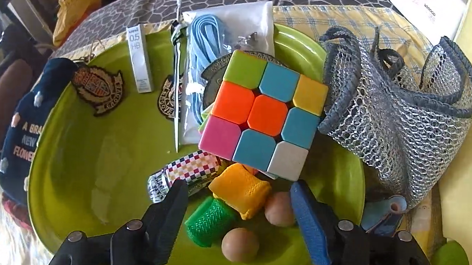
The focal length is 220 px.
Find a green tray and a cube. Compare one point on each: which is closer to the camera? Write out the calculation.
Green tray: at (80, 175), depth ≈ 17.5 cm
Cube: at (264, 112), depth ≈ 10.7 cm
Comparison: 10.7 < 17.5
Answer: cube
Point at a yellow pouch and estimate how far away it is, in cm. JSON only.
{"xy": [240, 189], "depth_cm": 12.7}
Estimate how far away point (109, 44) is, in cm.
30.7
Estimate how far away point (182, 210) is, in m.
0.10
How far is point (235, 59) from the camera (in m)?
0.11
